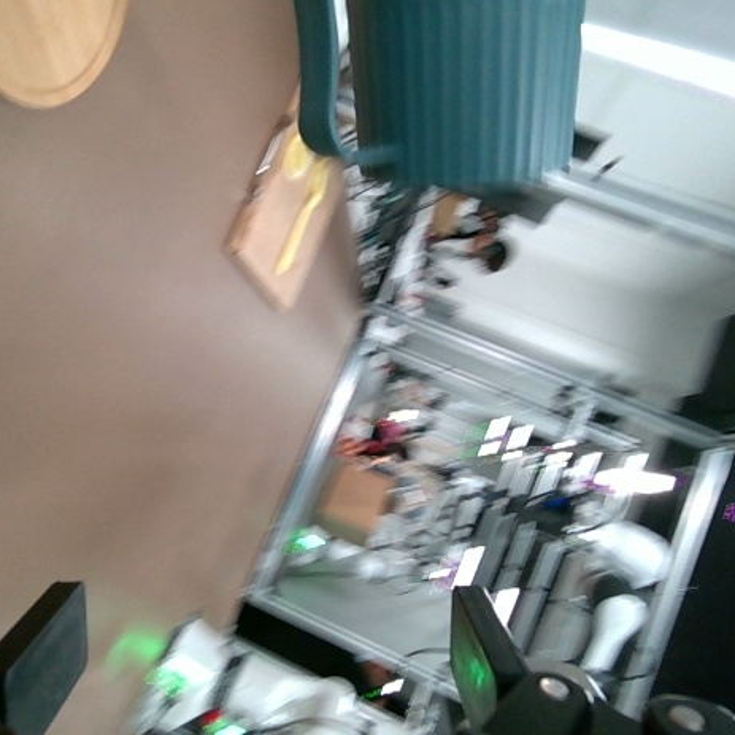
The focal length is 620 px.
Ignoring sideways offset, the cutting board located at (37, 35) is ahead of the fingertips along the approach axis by 7.2 inches.
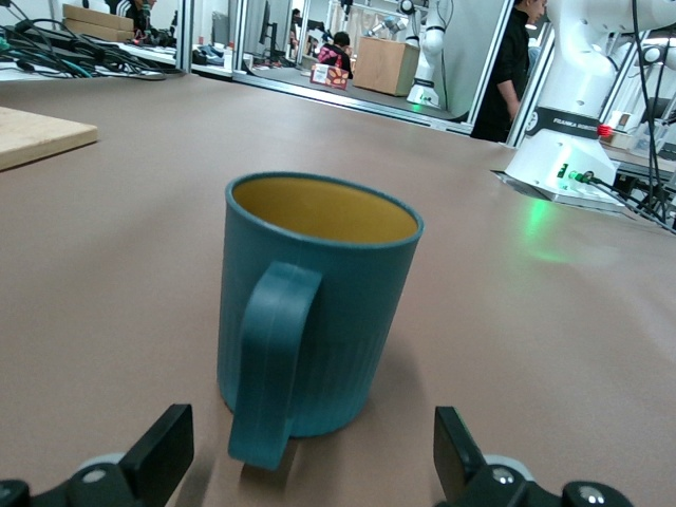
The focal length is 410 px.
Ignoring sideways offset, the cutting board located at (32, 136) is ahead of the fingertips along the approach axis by 10.4 inches.
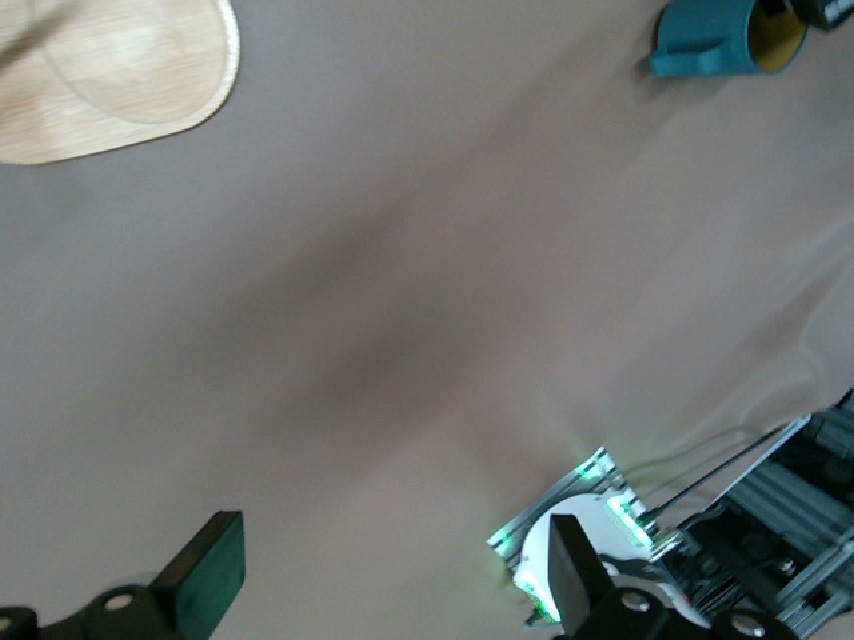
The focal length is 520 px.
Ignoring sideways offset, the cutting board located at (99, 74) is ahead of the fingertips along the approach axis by 8.5 inches.
